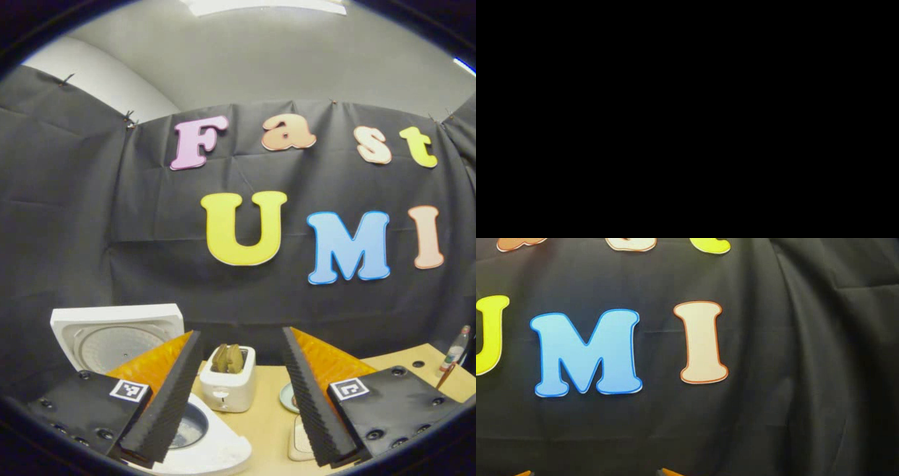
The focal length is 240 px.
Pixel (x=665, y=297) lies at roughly 743 millimeters from the camera.
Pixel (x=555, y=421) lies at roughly 601 millimeters from the camera.
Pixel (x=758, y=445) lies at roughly 764 millimeters from the camera.
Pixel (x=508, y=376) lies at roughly 552 millimeters from the camera.
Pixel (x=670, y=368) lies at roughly 732 millimeters from the camera.
